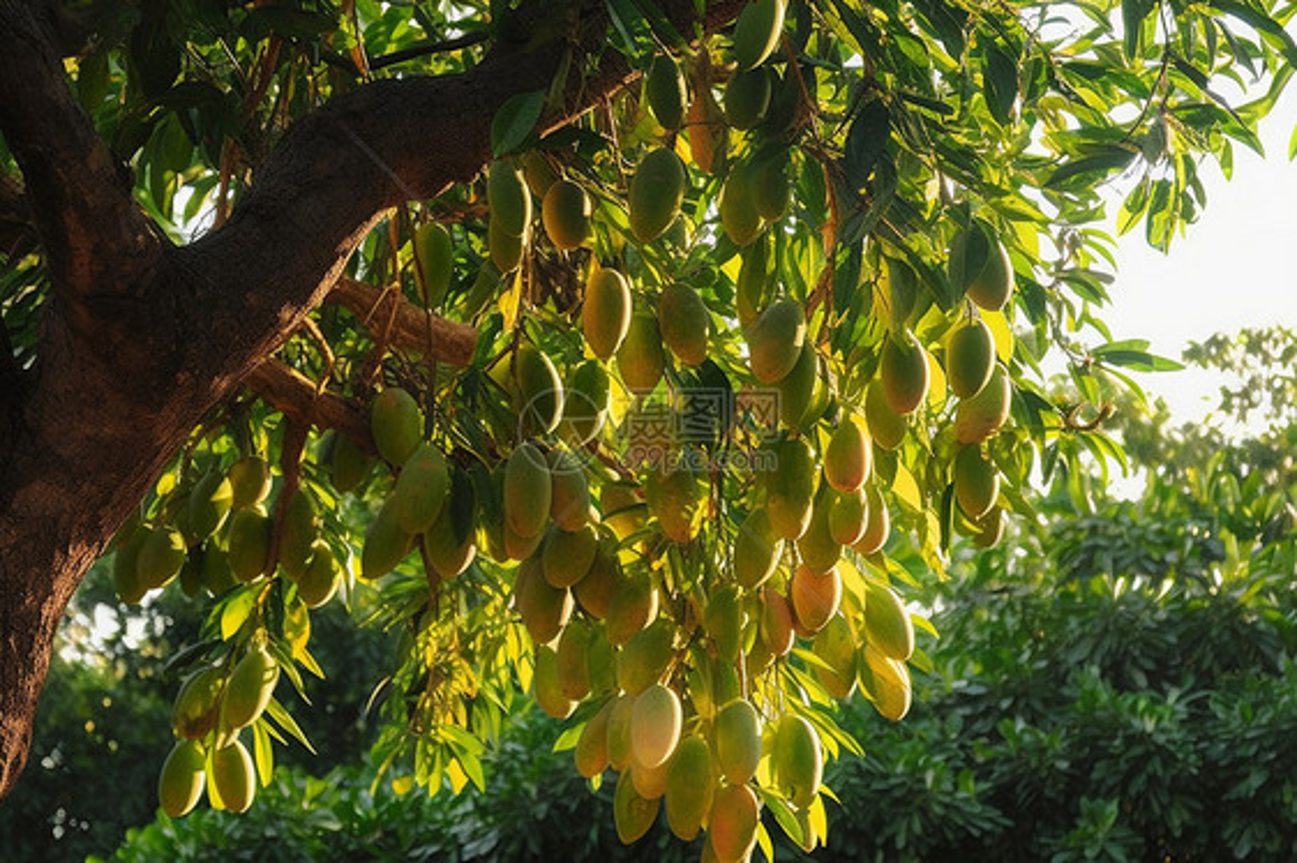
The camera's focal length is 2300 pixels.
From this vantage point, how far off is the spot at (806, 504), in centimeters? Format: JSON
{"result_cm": 243.3}
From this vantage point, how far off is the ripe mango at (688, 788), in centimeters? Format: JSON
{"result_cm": 241.8}
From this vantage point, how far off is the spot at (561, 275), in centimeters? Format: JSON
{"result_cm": 319.1}
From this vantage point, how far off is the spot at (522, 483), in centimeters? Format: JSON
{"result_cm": 253.1}
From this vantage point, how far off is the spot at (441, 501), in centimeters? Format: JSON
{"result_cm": 255.6}
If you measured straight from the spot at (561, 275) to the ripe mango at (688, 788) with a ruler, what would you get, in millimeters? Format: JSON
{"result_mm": 986}
